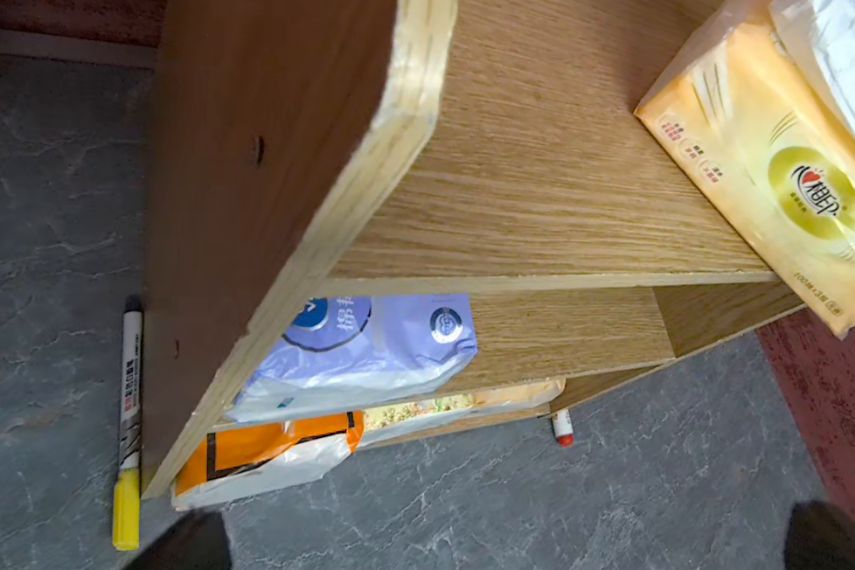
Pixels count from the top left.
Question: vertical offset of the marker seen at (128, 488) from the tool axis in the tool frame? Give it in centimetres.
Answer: down: 21.1

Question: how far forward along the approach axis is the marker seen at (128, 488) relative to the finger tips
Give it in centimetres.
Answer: 17.8

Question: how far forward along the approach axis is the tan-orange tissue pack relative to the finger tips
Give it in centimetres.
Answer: 15.0

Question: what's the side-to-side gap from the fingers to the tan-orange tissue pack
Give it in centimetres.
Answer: right: 9.3

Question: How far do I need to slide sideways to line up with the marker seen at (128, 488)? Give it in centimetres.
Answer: left: 22.6

